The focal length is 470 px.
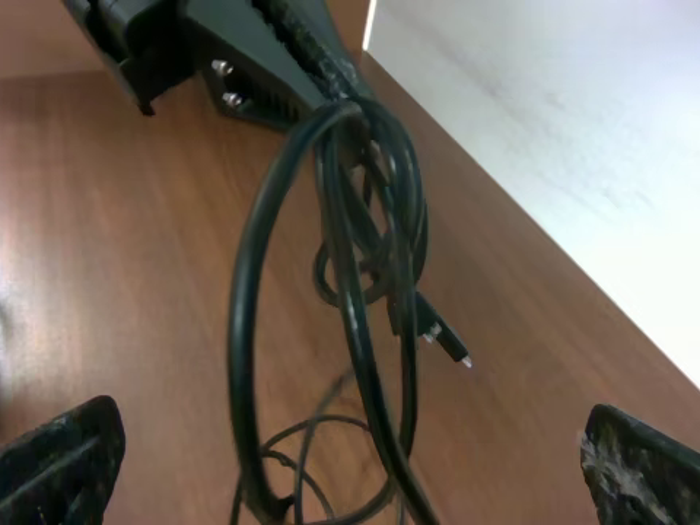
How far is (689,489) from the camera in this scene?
6.6cm

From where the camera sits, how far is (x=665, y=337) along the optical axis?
1.990 feet

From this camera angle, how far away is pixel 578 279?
0.683m

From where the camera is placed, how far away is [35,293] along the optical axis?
53.8cm

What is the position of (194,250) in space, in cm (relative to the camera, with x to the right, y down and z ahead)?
(-20.1, -1.6, 61.5)

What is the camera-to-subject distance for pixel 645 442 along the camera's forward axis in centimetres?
7.6

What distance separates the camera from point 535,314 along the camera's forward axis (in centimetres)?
62.8

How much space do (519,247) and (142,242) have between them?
53.3 cm

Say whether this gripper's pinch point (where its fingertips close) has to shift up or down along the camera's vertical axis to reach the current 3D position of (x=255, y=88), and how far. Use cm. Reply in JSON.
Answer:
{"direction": "up", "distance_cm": 10.6}

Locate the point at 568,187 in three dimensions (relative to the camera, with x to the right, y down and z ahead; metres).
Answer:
(0.319, -0.110, 0.686)

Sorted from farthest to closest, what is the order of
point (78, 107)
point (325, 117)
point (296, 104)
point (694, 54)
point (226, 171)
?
point (78, 107), point (226, 171), point (694, 54), point (296, 104), point (325, 117)

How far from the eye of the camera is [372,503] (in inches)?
17.09

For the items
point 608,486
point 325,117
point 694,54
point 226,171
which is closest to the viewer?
point 608,486

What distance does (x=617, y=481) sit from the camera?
0.084 meters

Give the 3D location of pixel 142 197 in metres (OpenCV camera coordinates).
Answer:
(-0.290, -0.091, 0.664)

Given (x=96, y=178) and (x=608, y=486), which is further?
(x=96, y=178)

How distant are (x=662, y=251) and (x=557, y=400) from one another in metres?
0.233

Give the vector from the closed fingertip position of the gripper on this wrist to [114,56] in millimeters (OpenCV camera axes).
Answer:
(-91, -113, 84)

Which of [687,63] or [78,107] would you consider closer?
[687,63]

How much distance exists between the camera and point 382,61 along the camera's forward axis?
1035mm

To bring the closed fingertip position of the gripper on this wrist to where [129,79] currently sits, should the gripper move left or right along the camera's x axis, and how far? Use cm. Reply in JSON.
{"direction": "left", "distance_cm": 9.0}

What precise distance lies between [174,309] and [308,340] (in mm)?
159

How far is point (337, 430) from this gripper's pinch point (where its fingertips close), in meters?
0.412

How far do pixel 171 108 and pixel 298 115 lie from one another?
0.728 m

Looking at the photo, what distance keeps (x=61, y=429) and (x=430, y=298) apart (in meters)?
0.561

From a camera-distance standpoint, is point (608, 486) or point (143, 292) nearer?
point (608, 486)

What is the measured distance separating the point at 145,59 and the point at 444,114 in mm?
790
